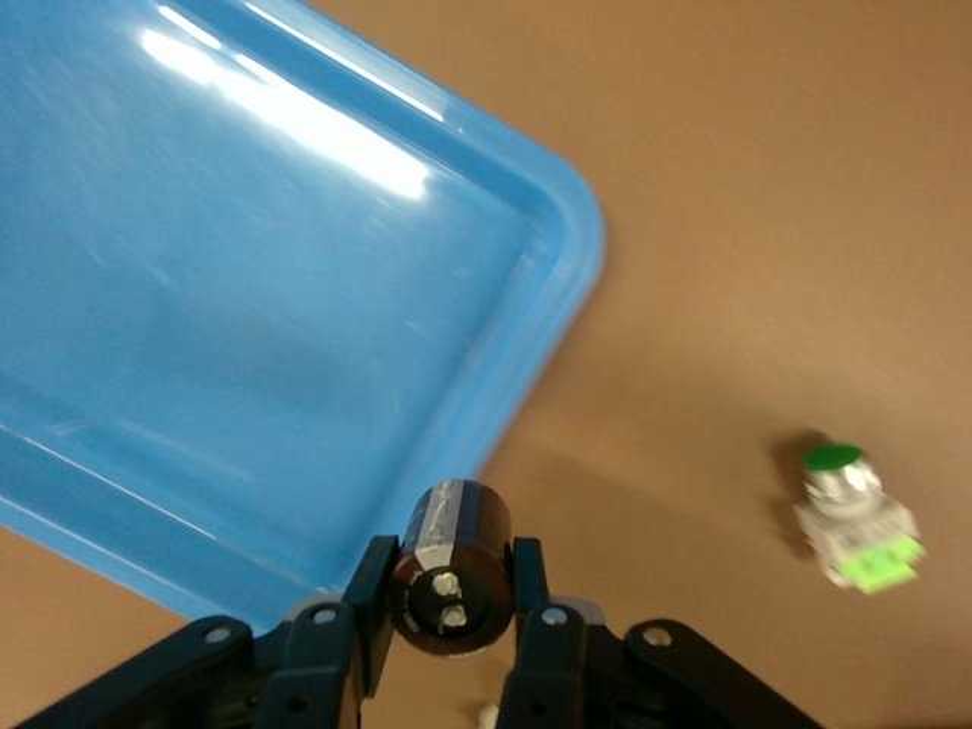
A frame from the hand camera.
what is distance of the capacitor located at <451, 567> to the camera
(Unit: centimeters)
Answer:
13.7 cm
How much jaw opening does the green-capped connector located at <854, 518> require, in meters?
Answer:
0.043 m
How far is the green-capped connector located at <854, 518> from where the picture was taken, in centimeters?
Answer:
26.5 cm
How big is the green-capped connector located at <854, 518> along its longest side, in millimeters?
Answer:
70 mm
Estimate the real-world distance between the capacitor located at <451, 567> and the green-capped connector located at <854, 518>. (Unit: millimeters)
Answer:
217 mm
